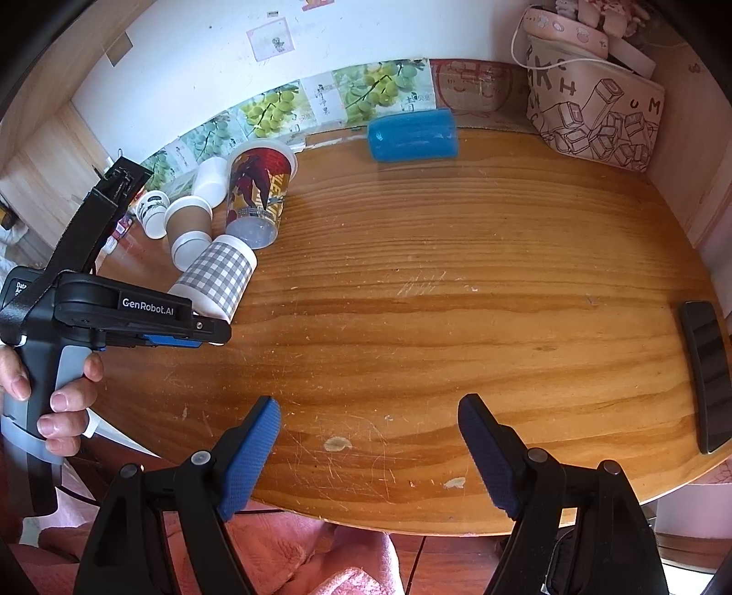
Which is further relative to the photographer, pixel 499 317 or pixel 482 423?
pixel 499 317

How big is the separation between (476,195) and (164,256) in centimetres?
44.1

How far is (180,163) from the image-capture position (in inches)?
18.77

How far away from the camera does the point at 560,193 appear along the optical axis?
238 mm

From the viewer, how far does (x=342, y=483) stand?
166 millimetres

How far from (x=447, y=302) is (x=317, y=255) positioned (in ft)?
0.43

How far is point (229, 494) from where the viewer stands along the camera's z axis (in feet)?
0.21

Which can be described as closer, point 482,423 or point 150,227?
point 482,423

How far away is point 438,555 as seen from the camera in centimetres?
60.5

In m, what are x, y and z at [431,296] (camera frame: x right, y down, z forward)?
(0.047, -0.021, 0.214)

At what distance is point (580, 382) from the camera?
0.519 feet

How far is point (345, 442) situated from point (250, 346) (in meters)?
0.12

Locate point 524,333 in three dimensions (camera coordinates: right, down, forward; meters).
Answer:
(0.112, 0.008, 0.185)

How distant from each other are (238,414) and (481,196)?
1.005 ft

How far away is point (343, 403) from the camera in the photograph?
191mm

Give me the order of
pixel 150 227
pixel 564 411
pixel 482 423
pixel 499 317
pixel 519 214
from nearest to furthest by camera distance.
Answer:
pixel 482 423
pixel 564 411
pixel 499 317
pixel 519 214
pixel 150 227

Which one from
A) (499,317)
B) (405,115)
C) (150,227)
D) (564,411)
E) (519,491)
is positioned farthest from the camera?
(150,227)

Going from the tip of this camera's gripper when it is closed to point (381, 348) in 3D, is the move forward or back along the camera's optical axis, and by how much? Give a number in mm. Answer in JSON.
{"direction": "forward", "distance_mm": 75}

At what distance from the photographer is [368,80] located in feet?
1.08

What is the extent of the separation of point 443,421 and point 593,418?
11.3 cm

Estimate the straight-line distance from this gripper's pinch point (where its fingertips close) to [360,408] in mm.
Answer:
63

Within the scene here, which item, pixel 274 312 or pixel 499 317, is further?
pixel 274 312

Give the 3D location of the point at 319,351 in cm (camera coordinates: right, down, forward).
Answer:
(-3.9, 2.2, 21.4)

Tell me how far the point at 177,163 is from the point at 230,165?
40.7 centimetres

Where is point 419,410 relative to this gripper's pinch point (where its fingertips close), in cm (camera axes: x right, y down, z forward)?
(3.1, 2.1, 4.9)

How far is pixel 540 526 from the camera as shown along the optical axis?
0.04 metres

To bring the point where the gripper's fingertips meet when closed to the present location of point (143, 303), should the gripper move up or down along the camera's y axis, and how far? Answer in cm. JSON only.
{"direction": "up", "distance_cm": 4.6}
